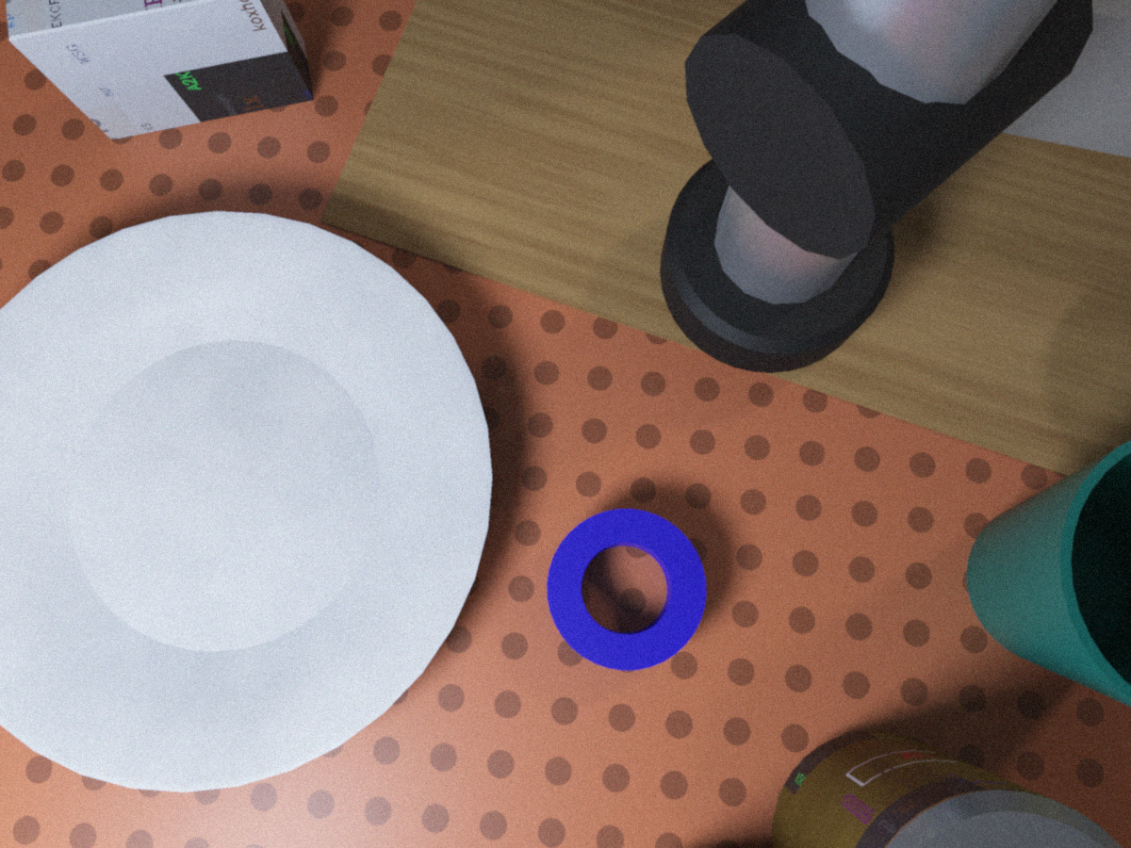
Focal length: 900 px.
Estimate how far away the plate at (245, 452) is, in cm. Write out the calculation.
Real size ≈ 20.5 cm
Edges: (245, 213), (245, 783)
Apparent size = 783 - 213 = 570 px
Depth = focal length · real size / apparent size = 900 · 20.5 / 570 = 32.4 cm
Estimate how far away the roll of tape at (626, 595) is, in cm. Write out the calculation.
Real size ≈ 5.6 cm
Edges: (626, 509), (626, 670)
Apparent size = 670 - 509 = 161 px
Depth = focal length · real size / apparent size = 900 · 5.6 / 161 = 31.3 cm
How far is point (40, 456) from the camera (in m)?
0.343
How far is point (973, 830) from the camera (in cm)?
21.7
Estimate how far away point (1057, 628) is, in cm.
25.5
